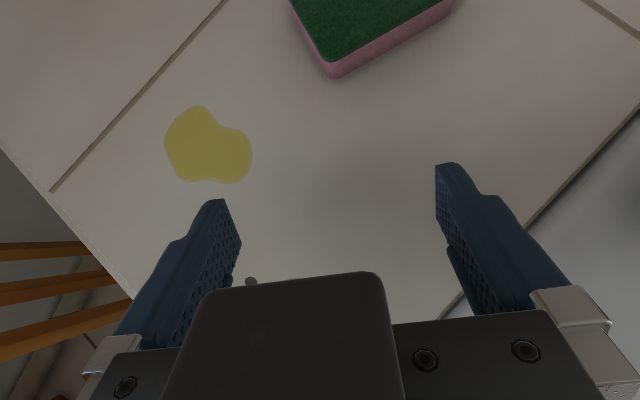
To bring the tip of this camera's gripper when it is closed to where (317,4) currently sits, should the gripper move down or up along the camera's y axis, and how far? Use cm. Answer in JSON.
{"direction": "up", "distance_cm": 12.4}

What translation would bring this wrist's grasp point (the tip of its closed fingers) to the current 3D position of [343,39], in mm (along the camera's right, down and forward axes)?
(9, -100, 46)

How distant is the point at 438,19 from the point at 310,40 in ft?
0.284

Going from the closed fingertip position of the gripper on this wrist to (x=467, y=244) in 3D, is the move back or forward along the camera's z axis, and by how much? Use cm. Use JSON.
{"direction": "back", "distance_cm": 5.3}

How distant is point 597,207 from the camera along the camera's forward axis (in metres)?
0.195

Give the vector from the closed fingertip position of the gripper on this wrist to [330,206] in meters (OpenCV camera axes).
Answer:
(0.002, 0.001, 0.068)

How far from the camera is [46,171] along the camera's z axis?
0.258m

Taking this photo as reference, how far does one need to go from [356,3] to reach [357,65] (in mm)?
37

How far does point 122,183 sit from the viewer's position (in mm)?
248

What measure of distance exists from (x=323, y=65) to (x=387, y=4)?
51mm

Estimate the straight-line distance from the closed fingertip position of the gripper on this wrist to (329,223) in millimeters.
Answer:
68

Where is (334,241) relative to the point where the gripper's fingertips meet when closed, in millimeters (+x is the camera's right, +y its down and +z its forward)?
(5, 24, 65)

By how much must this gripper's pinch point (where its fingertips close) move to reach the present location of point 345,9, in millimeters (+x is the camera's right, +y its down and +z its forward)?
(10, -119, 47)

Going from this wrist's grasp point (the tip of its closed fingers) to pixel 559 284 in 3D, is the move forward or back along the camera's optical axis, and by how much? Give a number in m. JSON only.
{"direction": "back", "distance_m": 0.076}

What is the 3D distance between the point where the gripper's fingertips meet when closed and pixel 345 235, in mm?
68

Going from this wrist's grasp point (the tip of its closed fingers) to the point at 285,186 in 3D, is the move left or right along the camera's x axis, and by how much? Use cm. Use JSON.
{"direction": "left", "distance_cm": 2.9}

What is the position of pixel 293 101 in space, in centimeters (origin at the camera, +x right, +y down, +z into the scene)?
(-1.9, -6.9, 23.7)

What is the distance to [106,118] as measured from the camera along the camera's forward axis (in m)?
0.255

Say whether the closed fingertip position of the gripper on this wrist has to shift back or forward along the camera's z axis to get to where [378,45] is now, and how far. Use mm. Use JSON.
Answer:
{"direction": "forward", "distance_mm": 59}

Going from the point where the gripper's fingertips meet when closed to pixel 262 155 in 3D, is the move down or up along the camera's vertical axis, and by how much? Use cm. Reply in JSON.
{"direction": "up", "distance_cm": 3.4}
